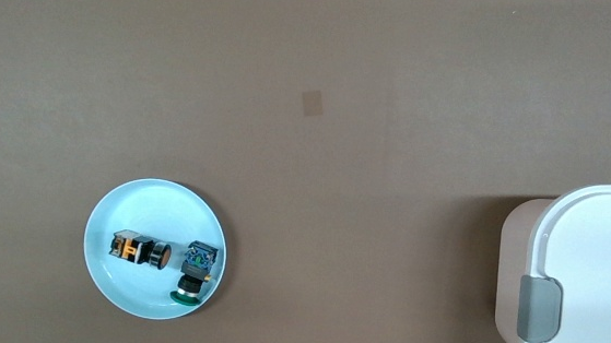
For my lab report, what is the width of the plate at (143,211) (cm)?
18cm

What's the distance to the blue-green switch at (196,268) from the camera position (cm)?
53cm

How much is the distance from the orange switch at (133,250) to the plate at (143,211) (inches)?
2in

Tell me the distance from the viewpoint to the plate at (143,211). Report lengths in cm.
55cm

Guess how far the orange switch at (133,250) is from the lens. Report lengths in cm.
52cm

